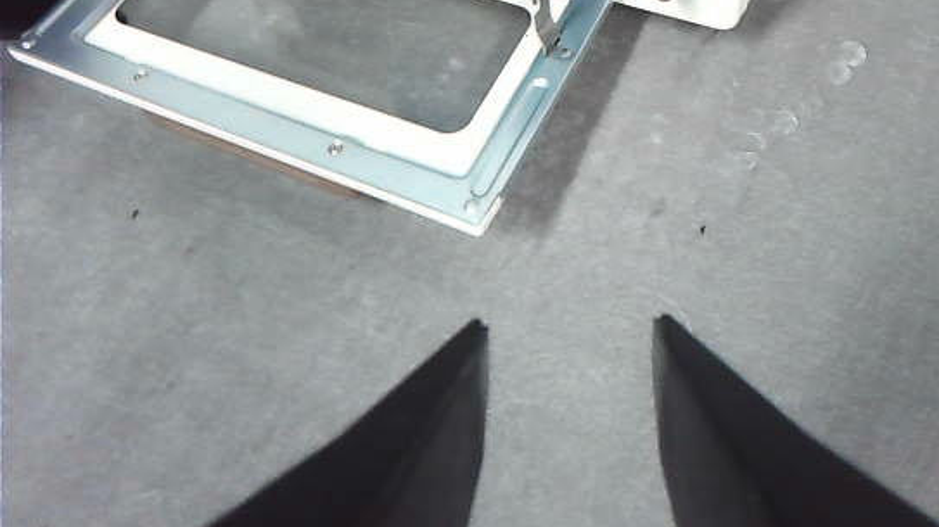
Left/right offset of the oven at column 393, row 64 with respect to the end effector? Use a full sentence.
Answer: To line the gripper up with the oven, it needs to move 0.101 m left.
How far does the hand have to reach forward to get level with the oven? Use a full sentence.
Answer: Projected onto the approach axis, the distance from the fingertips to the oven comes to 0.336 m.
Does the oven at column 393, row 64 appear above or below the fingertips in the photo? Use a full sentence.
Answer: The oven at column 393, row 64 appears above the fingertips in the photo.
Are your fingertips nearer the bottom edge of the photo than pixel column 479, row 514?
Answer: No.
